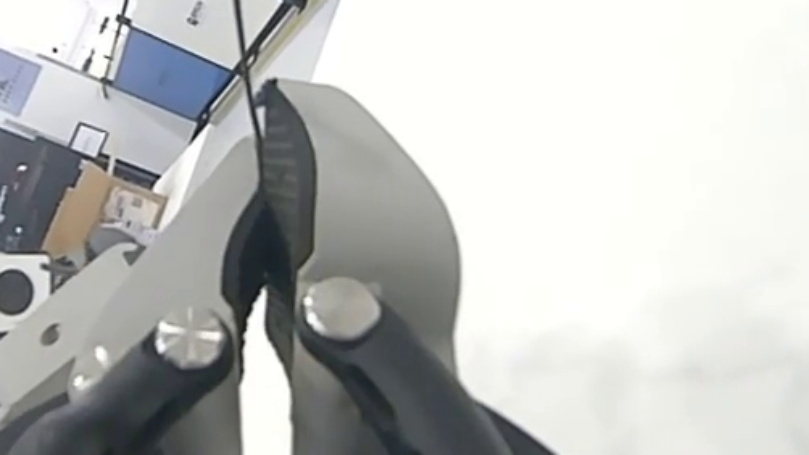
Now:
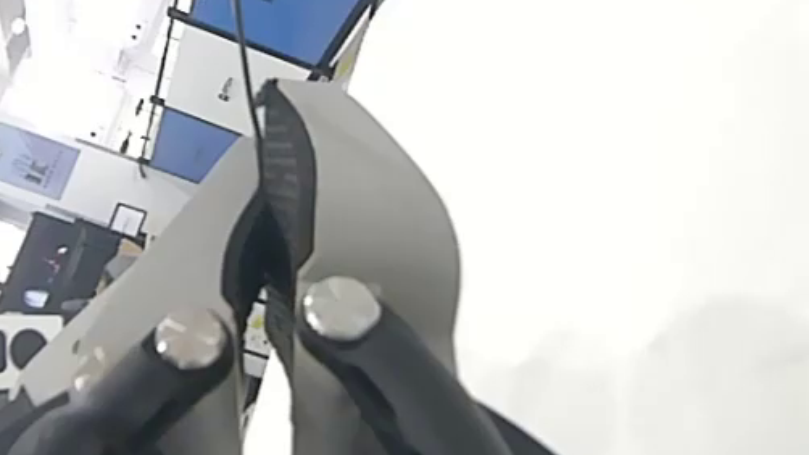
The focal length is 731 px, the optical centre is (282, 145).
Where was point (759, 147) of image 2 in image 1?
[784, 131]
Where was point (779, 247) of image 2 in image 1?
[797, 237]
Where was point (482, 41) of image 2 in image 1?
out of view
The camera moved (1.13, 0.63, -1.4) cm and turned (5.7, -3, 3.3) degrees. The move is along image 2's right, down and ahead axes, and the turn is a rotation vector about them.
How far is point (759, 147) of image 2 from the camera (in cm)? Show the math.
In image 1: (784, 131)
Lens distortion: small
Corrected for the turn = (784, 131) rotated by (-5.7, 3, -3.3) degrees = (843, 173)
Disparity in x = 843 - 759 = 84 px
Pixels from centre = 843 - 282 = 561 px
Depth = (focal length · move right - pixels from centre · move ahead) / disparity = (731 · 1.13 - 561 · (-1.4)) / 84 = (826.03 - (-785.4)) / 84 = 1611.43 / 84 = 19.2 cm
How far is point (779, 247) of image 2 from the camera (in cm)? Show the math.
In image 1: (797, 237)
Lens distortion: small
Corrected for the turn = (797, 237) rotated by (-5.7, 3, -3.3) degrees = (872, 284)
Disparity in x = 872 - 779 = 93 px
Pixels from centre = 872 - 282 = 590 px
Depth = (focal length · move right - pixels from centre · move ahead) / disparity = (731 · 1.13 - 590 · (-1.4)) / 93 = (826.03 - (-826)) / 93 = 1652.03 / 93 = 17.8 cm
